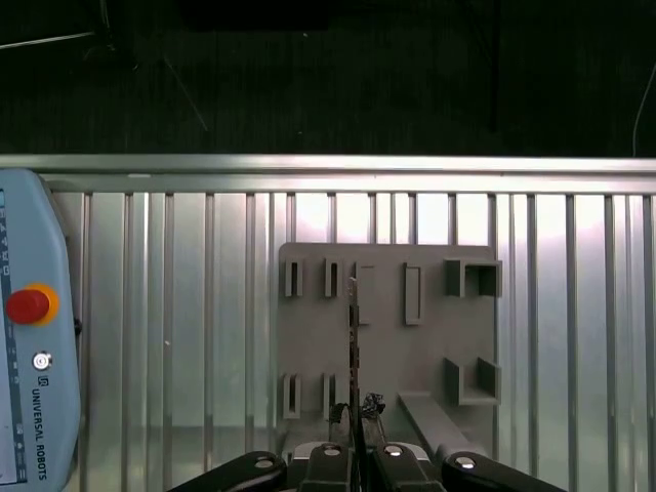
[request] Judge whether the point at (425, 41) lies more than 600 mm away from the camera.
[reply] yes
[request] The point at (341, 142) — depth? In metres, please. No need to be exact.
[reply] The camera is 1.20 m from the point at (341, 142).
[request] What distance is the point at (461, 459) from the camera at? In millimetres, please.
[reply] About 107 mm.
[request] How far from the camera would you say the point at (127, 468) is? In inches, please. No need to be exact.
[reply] Maybe 15 in.
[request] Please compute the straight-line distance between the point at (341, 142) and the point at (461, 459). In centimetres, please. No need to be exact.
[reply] About 115 cm apart.
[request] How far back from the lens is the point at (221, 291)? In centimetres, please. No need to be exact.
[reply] 39 cm or so.
